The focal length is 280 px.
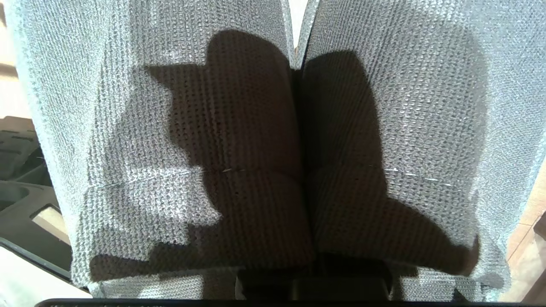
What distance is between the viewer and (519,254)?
52.9cm
